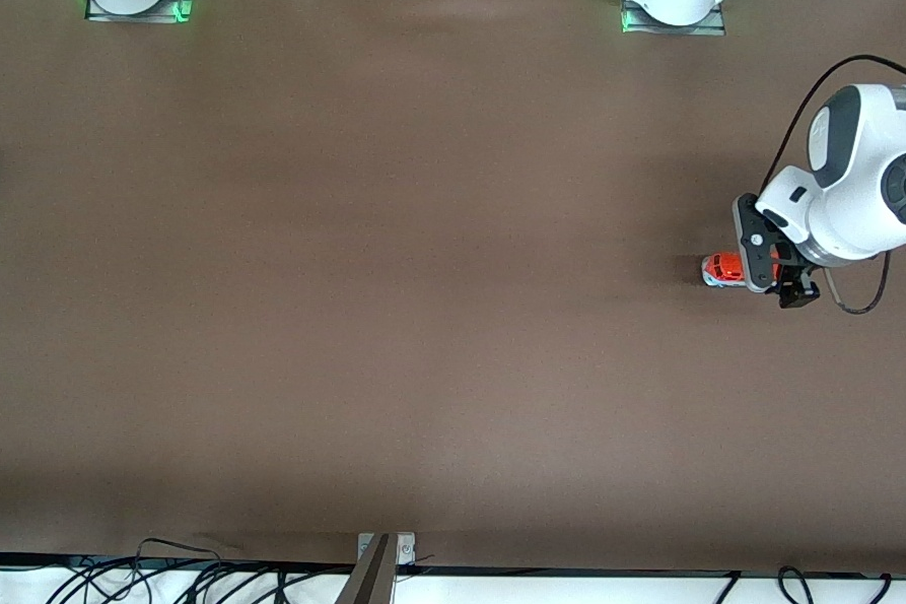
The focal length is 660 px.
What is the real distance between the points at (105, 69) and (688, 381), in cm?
114.4
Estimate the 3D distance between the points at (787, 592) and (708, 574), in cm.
11.2
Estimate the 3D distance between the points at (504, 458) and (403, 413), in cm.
16.7
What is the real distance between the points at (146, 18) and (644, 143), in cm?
94.7
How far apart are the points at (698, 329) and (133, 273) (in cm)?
92.3
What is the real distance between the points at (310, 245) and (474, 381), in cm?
34.7
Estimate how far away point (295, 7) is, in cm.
125.7
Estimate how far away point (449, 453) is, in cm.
100.2
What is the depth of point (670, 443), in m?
1.005
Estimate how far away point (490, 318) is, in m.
1.068
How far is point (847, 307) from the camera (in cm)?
107.3
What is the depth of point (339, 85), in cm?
120.3
